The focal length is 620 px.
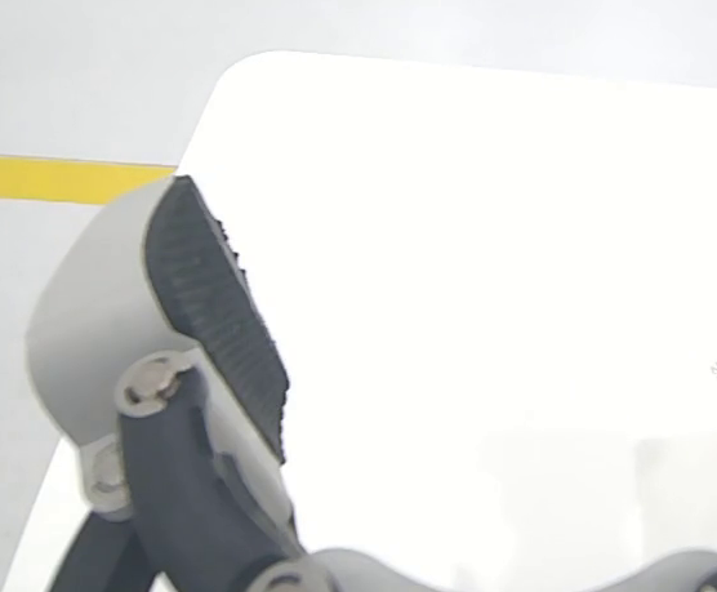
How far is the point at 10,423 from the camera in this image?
107.4 centimetres

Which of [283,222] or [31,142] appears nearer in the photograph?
[283,222]

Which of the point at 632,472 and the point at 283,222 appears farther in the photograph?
the point at 283,222

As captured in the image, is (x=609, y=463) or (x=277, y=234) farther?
(x=277, y=234)

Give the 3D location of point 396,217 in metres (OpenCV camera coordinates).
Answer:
(0.027, -0.058, 0.464)

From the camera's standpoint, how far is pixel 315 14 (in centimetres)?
147.5

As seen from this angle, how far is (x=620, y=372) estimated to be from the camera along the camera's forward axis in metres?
0.39

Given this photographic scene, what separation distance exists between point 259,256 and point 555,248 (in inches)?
8.27

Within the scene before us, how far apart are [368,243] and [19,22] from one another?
1.43 metres

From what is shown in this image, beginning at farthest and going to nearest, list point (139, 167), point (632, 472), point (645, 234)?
point (139, 167) > point (645, 234) > point (632, 472)

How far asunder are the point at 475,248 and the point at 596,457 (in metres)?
0.17

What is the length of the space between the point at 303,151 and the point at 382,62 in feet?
0.39

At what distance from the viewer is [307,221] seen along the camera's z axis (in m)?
0.47

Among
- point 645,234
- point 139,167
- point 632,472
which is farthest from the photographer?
point 139,167

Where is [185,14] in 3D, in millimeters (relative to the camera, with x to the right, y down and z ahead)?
(-413, -659, 1498)

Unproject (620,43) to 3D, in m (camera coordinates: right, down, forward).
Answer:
(0.639, -0.627, 1.381)

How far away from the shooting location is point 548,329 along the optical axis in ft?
1.34

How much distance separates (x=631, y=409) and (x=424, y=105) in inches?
11.70

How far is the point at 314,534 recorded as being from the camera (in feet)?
1.22

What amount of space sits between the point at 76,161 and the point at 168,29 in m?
0.40

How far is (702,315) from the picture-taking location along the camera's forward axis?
399 mm

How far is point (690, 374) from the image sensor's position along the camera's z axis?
382mm

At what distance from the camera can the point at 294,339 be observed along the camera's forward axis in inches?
16.83
